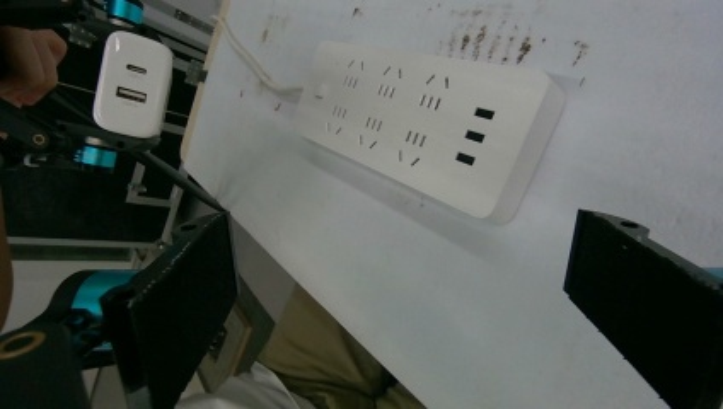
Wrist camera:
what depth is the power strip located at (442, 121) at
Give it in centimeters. It's 23.4 centimeters away.
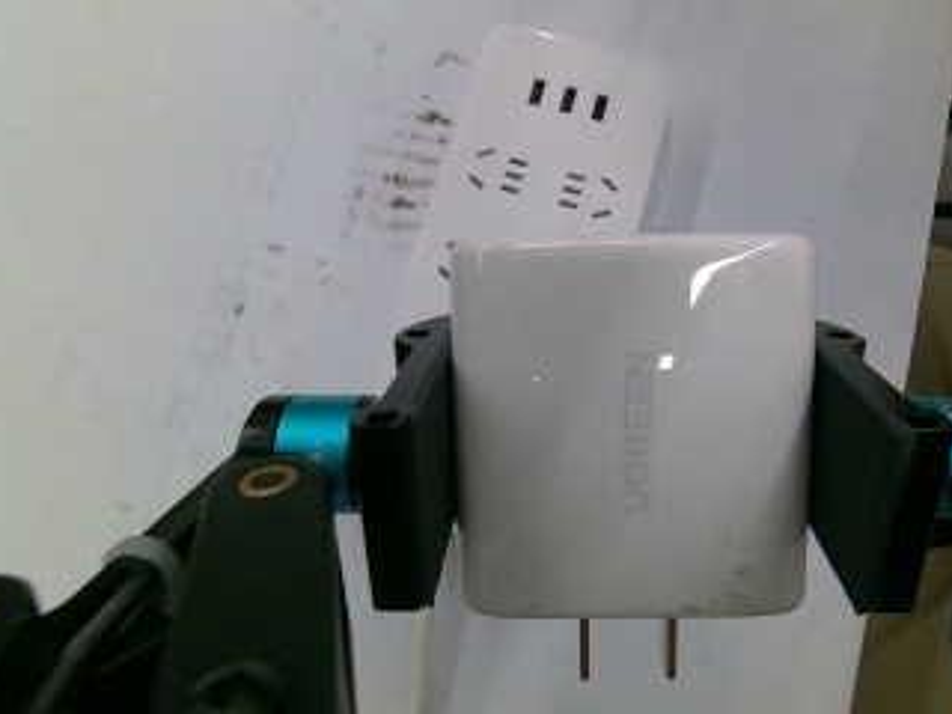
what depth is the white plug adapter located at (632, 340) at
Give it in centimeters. It's 8.7 centimeters away.
